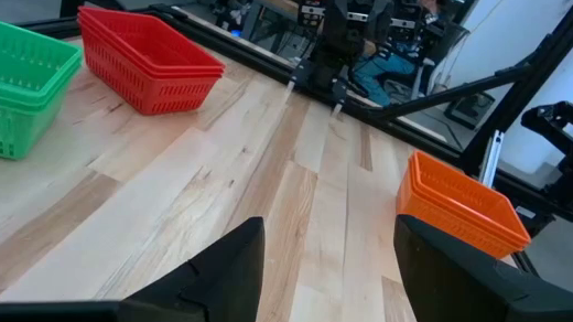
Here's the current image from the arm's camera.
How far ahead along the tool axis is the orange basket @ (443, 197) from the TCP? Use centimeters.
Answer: Estimated 29.9 centimeters.
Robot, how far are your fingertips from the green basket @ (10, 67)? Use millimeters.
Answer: 376 millimeters.
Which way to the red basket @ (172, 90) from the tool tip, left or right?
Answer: left
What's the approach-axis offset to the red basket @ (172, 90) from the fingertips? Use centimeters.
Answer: I'd say 33.3 centimeters.
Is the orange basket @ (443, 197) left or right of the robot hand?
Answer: Looks like right.
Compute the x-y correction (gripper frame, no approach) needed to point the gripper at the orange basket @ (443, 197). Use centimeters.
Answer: Shift 16.7 centimeters right and 12.3 centimeters down.
